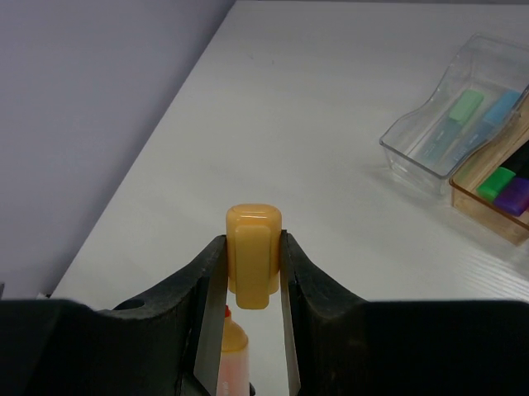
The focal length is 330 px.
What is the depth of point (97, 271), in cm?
55.2
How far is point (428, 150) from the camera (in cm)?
37.7
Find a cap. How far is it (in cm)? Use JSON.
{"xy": [497, 181], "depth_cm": 32.1}
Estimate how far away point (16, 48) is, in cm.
45.3
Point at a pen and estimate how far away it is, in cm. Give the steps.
Location: (471, 98)
Edges: (443, 121), (460, 132)
Span in pixels = √((460 - 443)² + (132 - 121)²) = 20 px
Real span ≈ 2.3 cm
Distance = focal length · real span / span in pixels = 330 · 2.3 / 20 = 37.9 cm
